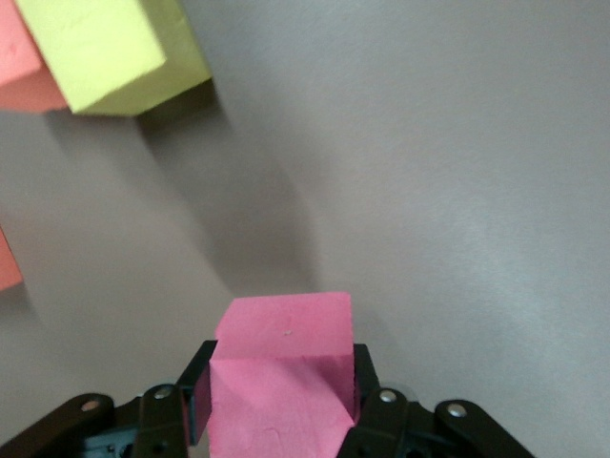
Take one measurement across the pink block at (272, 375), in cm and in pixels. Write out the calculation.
Actual size ≈ 5.3 cm
Edge pixels: (211, 375), (354, 375)
Size in pixels = 354 - 211 = 143 px
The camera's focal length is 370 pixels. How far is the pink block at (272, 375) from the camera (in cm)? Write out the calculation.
Depth = focal length · actual size / size in pixels = 370 · 5.3 / 143 = 13.7 cm
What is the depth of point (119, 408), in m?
0.115
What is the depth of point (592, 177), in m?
0.217
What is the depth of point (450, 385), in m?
0.267
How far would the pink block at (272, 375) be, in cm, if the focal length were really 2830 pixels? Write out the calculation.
Depth = focal length · actual size / size in pixels = 2830 · 5.3 / 143 = 104.9 cm
